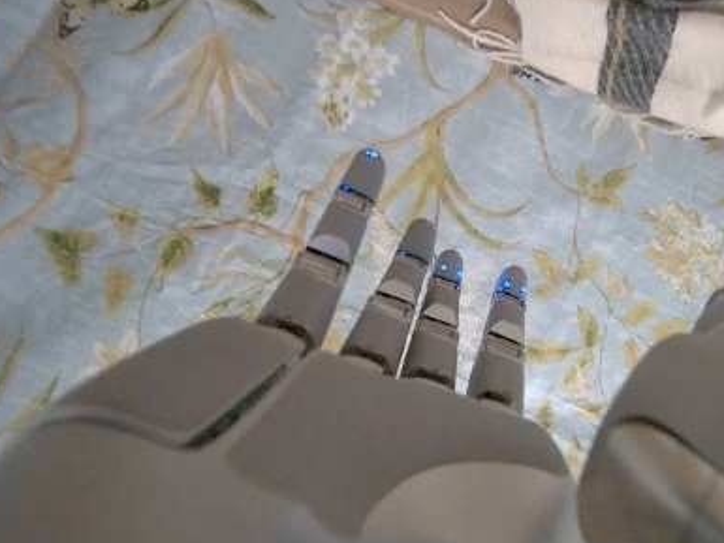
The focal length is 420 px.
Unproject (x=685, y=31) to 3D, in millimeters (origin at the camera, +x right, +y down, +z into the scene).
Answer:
(177, -124, 198)

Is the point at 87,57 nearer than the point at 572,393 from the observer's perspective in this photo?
No

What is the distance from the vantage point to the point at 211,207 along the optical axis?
1.330 ft

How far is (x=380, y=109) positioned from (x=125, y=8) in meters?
0.239

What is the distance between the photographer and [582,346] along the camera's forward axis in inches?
12.86

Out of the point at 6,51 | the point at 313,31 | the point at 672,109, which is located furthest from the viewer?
the point at 6,51

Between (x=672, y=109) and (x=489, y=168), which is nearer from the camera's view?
(x=672, y=109)

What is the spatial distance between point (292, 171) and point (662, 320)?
13.63 inches

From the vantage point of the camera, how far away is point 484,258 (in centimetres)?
35.0

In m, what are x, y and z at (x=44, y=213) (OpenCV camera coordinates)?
(-0.259, -0.045, 0.437)

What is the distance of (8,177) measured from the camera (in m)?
0.445

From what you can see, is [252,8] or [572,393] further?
[252,8]

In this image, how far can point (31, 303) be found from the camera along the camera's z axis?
43.3cm

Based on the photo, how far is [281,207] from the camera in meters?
0.392

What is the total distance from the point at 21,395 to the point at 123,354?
8.8cm

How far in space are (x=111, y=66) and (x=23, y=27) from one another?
8.4cm

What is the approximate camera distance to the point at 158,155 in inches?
16.51

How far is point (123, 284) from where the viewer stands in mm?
416

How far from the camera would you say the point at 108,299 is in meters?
0.418

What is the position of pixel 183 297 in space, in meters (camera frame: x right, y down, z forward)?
(-0.144, 0.021, 0.404)

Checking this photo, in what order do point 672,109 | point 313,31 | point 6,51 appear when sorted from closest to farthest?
point 672,109 < point 313,31 < point 6,51

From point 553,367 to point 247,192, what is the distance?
0.300m

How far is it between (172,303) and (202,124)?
0.145 metres
